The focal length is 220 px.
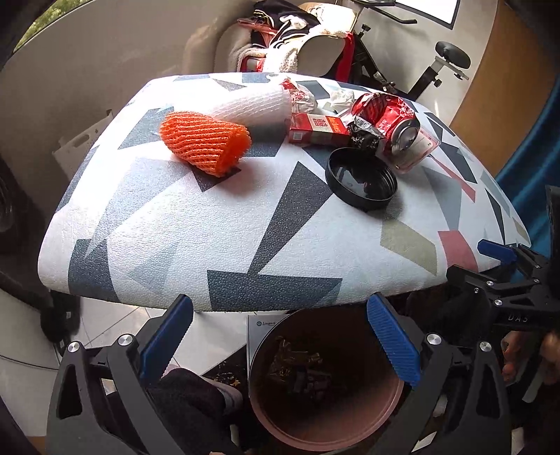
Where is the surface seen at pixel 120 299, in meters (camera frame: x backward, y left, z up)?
(-0.162, 0.155, -0.065)

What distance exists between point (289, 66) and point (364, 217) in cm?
77.3

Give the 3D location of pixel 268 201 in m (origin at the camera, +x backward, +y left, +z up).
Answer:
(-0.226, 0.010, 0.033)

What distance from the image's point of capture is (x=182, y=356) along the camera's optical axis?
0.532 meters

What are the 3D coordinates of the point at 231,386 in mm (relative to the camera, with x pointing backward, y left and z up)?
(-501, 137, -447)

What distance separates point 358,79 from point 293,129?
1.226m

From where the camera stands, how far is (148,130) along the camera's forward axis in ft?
0.945

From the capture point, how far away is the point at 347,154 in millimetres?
263

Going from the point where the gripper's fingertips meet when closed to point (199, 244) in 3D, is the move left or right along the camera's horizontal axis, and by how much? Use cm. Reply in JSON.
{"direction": "left", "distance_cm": 7.4}

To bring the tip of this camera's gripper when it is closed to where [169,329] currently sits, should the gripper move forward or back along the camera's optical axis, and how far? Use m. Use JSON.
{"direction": "back", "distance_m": 0.049}

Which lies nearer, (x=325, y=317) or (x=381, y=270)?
(x=381, y=270)

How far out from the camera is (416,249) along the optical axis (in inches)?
8.34

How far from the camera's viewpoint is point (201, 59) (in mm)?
848

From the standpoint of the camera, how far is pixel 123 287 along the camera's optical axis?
16.4cm

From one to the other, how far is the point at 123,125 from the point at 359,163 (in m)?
0.426

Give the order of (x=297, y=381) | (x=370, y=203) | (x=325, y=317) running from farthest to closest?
1. (x=297, y=381)
2. (x=325, y=317)
3. (x=370, y=203)

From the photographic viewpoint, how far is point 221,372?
1.710ft

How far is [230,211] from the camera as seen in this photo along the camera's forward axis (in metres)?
0.215

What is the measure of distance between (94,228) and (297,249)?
23.5 centimetres

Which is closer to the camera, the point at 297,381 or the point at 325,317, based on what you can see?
the point at 325,317

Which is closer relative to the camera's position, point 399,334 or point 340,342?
point 399,334

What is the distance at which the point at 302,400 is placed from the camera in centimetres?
39.2

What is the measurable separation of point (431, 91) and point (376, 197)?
55.19 inches

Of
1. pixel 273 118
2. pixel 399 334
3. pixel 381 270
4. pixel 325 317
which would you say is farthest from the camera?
pixel 325 317

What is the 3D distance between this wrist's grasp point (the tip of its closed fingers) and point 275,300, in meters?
0.053

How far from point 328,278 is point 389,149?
0.201m

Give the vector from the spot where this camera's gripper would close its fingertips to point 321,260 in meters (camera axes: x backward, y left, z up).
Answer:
(-0.065, -0.040, 0.009)
